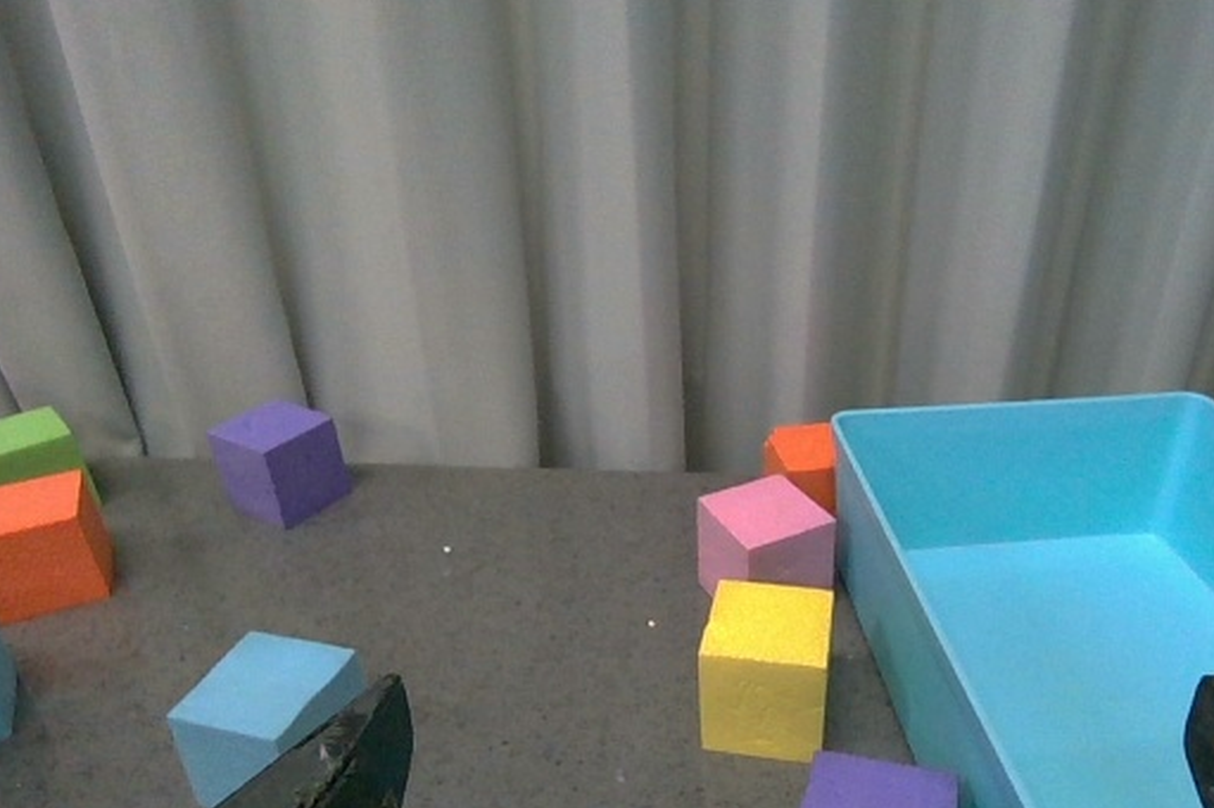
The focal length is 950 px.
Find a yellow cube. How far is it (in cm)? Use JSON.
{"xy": [766, 638], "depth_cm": 43.7}
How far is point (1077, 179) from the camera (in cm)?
63.3
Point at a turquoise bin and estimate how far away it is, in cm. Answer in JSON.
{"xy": [1058, 562], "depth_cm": 60.2}
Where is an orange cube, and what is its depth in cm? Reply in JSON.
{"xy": [32, 538], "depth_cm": 54.1}
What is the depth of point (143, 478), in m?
0.703
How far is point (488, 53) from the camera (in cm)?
58.6
